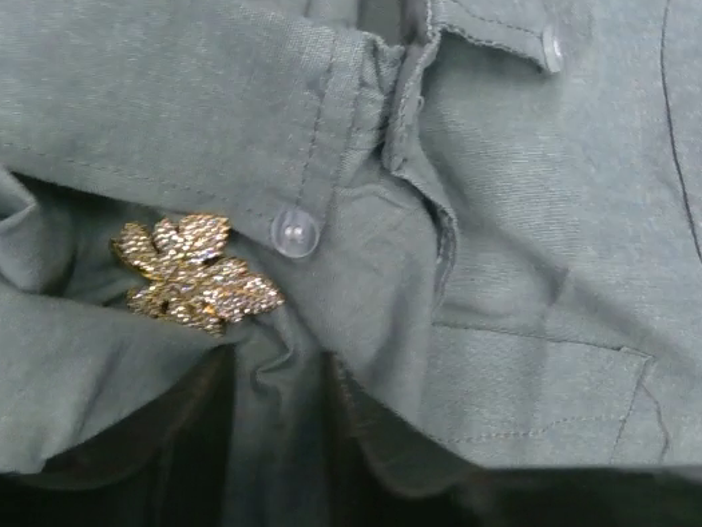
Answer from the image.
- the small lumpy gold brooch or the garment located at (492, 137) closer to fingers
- the small lumpy gold brooch
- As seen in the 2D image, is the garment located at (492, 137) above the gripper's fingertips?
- yes
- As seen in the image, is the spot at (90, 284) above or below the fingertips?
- above
